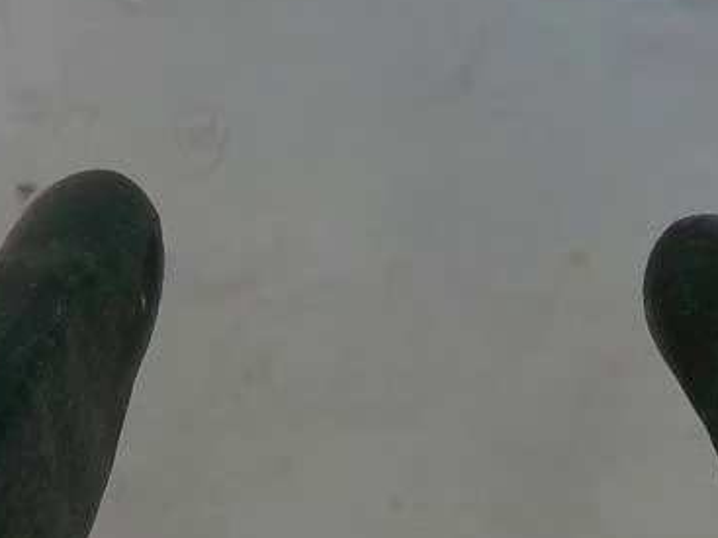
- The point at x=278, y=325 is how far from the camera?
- Its depth is about 50.0 centimeters.
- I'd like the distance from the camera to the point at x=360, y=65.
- Roughly 40.6 centimeters from the viewpoint.
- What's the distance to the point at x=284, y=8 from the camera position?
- I'd estimate 38.5 centimeters.
